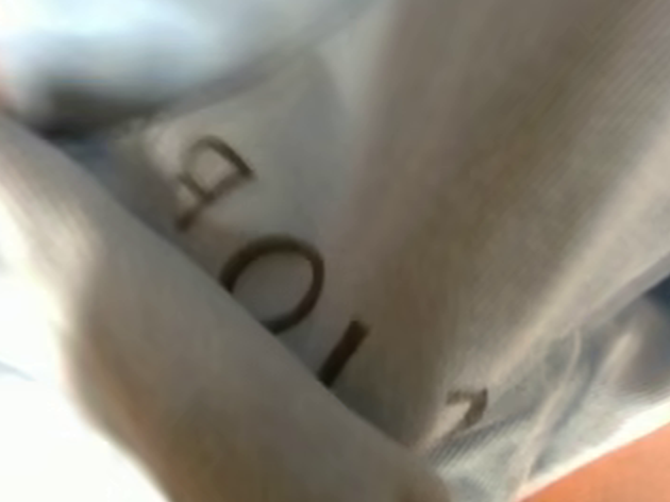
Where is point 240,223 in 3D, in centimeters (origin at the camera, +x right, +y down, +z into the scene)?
(-2.3, -0.7, 15.1)

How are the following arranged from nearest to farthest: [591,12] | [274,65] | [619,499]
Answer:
1. [591,12]
2. [274,65]
3. [619,499]

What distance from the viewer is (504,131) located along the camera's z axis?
12.9 cm

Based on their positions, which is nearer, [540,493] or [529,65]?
[529,65]

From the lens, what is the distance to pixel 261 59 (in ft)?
0.460

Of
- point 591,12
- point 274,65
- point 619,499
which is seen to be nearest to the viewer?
point 591,12

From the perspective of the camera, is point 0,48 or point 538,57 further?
point 0,48

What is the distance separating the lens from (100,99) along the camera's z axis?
0.151 metres

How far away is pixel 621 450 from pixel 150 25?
9.15 inches

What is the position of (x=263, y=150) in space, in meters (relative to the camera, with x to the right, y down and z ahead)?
(-0.017, -0.024, 0.146)

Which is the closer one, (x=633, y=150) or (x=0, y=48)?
(x=633, y=150)

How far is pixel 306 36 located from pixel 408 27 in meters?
0.023

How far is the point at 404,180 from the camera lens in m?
0.138

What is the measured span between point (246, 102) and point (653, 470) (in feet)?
0.748

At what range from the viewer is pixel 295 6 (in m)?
0.133

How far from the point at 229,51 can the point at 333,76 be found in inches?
0.98

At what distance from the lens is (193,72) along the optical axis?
144 millimetres

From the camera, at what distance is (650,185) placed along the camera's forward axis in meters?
0.131

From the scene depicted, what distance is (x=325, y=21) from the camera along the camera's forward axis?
0.135 meters

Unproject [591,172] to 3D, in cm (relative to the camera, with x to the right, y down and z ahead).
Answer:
(5.4, -1.6, 12.7)

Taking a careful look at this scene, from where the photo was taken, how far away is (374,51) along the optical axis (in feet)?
0.442

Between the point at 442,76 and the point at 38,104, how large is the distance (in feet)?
0.330

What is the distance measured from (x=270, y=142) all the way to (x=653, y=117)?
8.3cm
